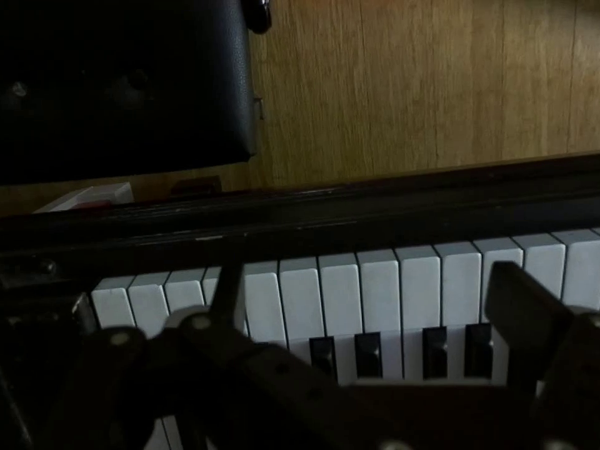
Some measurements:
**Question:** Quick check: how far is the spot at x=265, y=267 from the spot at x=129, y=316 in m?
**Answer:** 0.091

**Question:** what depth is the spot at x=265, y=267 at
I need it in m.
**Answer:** 0.280

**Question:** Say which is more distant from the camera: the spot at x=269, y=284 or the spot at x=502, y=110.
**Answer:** spot at x=502, y=110

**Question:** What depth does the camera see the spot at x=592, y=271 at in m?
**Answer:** 0.274

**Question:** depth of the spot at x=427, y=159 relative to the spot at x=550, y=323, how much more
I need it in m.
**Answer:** 0.877

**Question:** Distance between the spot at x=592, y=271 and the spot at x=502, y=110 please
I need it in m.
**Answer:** 0.790

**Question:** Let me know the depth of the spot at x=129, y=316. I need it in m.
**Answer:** 0.281

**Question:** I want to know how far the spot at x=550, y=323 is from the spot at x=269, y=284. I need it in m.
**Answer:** 0.170

